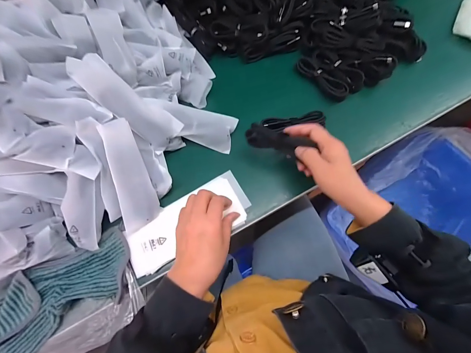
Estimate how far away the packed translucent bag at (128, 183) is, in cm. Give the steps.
Edge pixels: (115, 120), (145, 225)
Real span ≈ 16.0 cm
Span in pixels = √((145 − 115)² + (225 − 120)²) = 109 px
Focal length ≈ 240 px
Depth = focal length × real span ÷ span in pixels = 240 × 16.0 ÷ 109 = 35.2 cm
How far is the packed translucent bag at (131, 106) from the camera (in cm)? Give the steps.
Edge pixels: (68, 57), (169, 140)
Real span ≈ 19.4 cm
Span in pixels = √((169 − 68)² + (140 − 57)²) = 131 px
Depth = focal length × real span ÷ span in pixels = 240 × 19.4 ÷ 131 = 35.5 cm
